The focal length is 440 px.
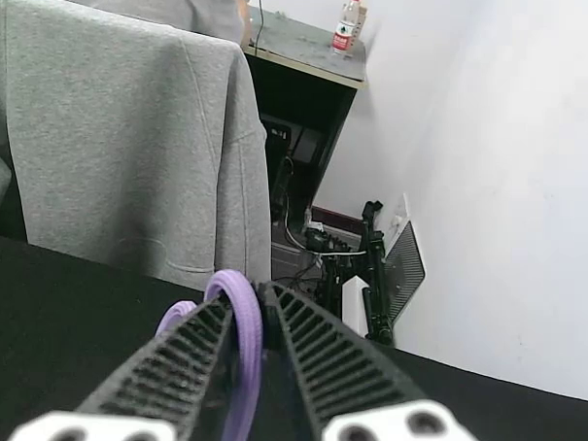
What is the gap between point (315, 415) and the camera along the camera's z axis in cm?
8.4

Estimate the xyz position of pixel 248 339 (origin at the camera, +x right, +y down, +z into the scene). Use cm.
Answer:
(-1.2, 3.2, 11.7)

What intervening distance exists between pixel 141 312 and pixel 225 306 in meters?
0.39

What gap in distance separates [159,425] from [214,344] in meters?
0.03

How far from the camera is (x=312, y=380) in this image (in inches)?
3.62

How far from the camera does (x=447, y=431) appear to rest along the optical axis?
77mm

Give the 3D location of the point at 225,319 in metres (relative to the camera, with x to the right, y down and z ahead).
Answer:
(-0.018, 0.026, 0.114)

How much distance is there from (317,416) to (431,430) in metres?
0.02

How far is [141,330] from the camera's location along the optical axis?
46.0 cm

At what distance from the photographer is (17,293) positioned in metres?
0.45

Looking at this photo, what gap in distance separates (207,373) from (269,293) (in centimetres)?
3.5

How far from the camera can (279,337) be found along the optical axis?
11.3 centimetres

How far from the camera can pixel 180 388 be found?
8.8cm

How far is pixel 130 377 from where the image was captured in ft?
0.29
